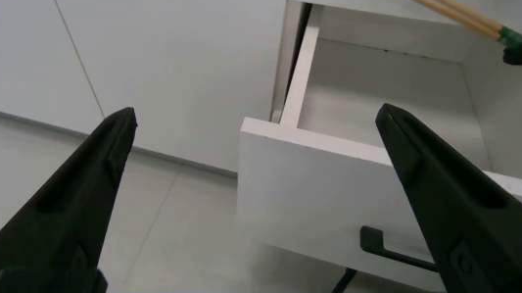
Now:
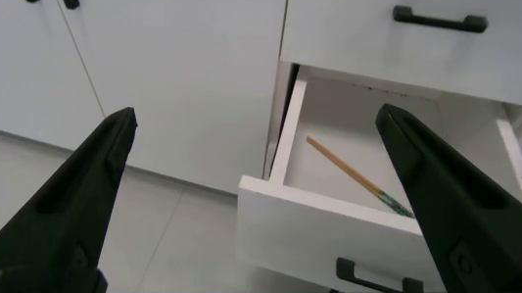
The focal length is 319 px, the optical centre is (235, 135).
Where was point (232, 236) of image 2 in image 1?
[233, 220]
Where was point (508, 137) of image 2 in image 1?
out of view
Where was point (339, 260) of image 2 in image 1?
[363, 229]
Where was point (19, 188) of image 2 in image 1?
[2, 169]
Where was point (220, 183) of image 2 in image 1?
[220, 160]
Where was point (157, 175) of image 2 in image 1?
[151, 156]
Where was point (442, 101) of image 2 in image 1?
[469, 63]
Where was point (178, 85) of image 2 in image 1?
[171, 40]
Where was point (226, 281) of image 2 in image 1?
[226, 268]
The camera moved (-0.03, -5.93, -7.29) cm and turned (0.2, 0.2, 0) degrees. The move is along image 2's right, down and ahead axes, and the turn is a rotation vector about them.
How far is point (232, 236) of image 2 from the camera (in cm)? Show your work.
Match in image 1: (233, 220)
Lens distortion: small
With the camera's turn undone = (233, 220) rotated by (-0.2, -0.2, 0) degrees = (232, 221)
Parallax in y = 221 - 236 = -15 px
Pixels from centre = 221 - 135 = 86 px
Depth = (focal length × move down - pixels from centre × move ahead) / parallax = (319 × (-5.93) - 86 × (-7.29)) / (-15) = (-1891.67 - (-626.94)) / (-15) = -1264.73 / (-15) = 84.3 cm
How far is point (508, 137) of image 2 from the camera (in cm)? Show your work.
Match in image 1: out of view, so can't triangulate
Depth by eye ≈ 44.8 cm
